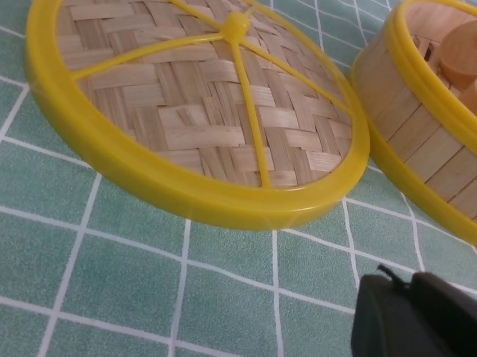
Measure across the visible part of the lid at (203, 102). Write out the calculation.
True span ≈ 20.4 cm
Edge pixels: (28, 15), (359, 180)
Span in pixels = √((359 − 28)² + (180 − 15)²) = 370 px
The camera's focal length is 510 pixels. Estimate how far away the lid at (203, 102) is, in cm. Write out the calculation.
Distance from the camera = focal length × true span / span in pixels = 510 × 20.4 / 370 = 28.1 cm
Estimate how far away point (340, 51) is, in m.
0.43
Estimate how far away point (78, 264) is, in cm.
20.6
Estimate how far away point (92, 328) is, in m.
0.19
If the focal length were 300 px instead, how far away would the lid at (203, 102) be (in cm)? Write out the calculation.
Distance from the camera = focal length × true span / span in pixels = 300 × 20.4 / 370 = 16.5 cm
